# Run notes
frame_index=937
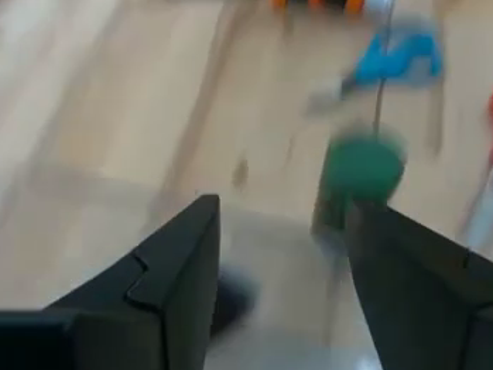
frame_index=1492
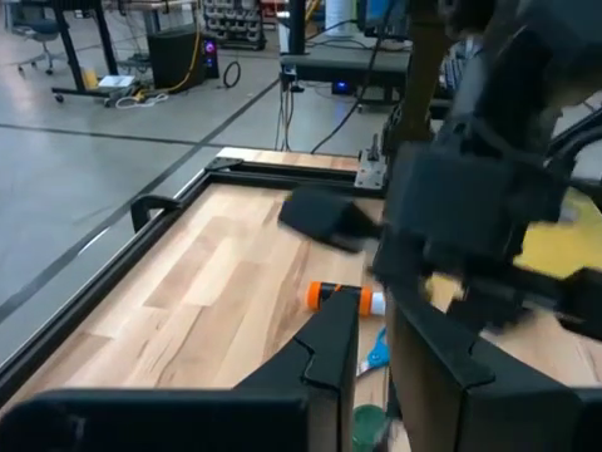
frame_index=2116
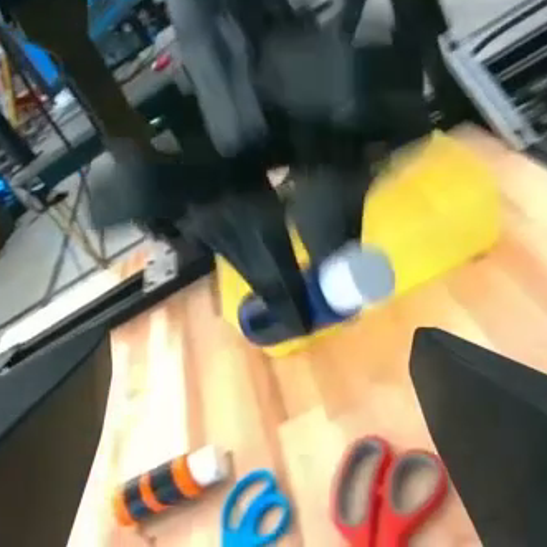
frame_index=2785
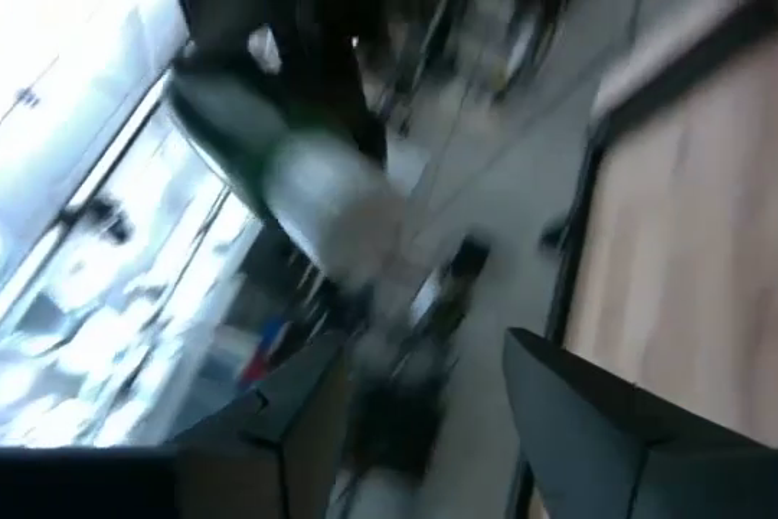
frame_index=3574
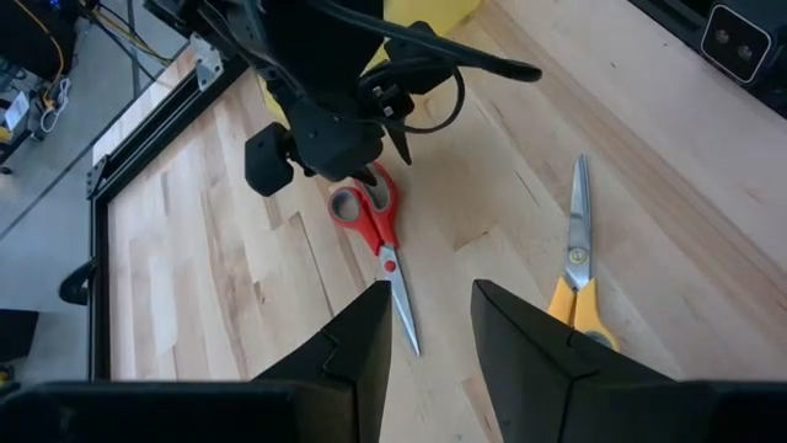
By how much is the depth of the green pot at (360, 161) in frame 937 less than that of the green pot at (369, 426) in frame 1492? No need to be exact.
0.08 m.
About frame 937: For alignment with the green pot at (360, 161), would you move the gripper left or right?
Right.
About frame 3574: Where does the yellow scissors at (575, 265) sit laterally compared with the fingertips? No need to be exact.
0.12 m to the right.
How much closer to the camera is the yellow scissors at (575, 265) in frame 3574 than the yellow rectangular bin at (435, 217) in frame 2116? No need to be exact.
0.15 m.
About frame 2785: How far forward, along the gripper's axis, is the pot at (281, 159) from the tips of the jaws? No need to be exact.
0.08 m.
